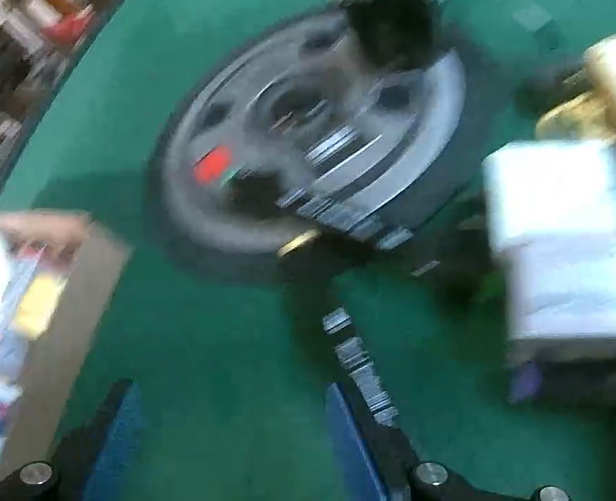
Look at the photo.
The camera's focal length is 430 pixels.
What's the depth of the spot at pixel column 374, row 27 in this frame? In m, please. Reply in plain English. The spot at pixel column 374, row 27 appears at a camera distance of 0.200 meters.
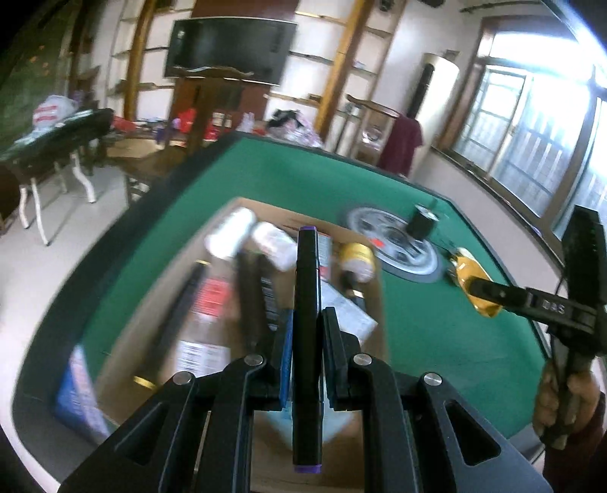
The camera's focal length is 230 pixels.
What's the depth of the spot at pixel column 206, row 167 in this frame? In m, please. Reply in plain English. The spot at pixel column 206, row 167 appears at a camera distance of 0.431 meters.
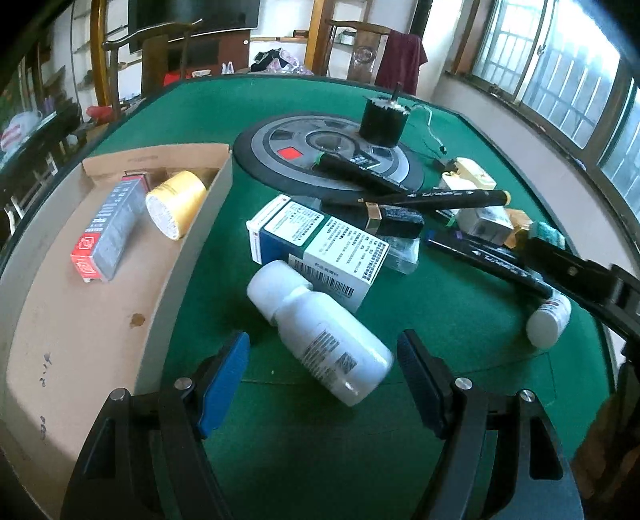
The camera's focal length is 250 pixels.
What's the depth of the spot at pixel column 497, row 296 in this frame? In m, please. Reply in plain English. The spot at pixel column 497, row 296 appears at a camera distance of 0.174 meters.
